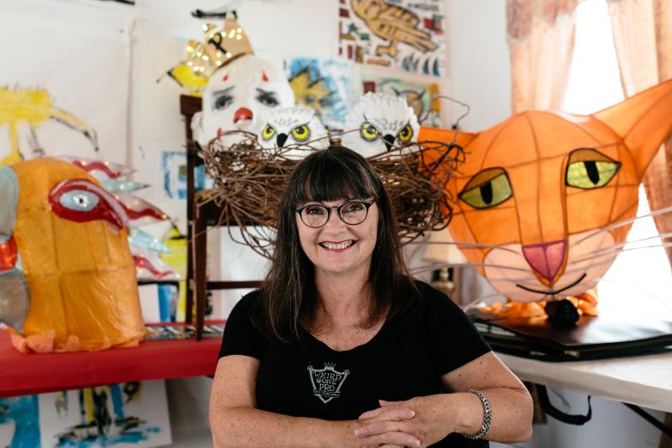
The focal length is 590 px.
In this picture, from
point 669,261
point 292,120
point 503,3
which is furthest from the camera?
point 503,3

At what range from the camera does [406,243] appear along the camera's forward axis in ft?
3.59

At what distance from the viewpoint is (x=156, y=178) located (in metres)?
1.76

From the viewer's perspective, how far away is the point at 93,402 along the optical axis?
1.36m

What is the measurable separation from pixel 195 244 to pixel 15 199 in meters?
0.35

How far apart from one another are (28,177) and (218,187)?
14.5 inches

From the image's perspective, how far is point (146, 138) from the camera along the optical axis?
1749mm

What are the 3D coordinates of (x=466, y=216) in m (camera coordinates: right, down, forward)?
(0.27, -0.02, 1.21)

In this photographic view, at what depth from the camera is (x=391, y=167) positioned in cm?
103

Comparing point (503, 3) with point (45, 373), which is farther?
point (503, 3)

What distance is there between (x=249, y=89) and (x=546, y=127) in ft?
2.03

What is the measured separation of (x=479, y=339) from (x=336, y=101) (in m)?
1.31

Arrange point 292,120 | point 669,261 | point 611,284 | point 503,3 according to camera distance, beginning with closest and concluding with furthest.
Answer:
point 292,120
point 669,261
point 611,284
point 503,3

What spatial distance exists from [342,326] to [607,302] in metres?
1.03

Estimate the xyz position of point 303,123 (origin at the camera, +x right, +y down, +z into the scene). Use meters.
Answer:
(-0.06, -0.17, 1.02)

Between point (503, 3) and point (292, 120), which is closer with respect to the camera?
point (292, 120)

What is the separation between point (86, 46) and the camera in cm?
168

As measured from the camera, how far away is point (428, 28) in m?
2.26

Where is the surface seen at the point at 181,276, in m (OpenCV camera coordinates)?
(-0.46, 0.16, 1.76)

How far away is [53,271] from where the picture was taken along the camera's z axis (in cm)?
109

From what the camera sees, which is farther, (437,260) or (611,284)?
(437,260)

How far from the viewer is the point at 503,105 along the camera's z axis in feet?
6.60

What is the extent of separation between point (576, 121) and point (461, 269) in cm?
109
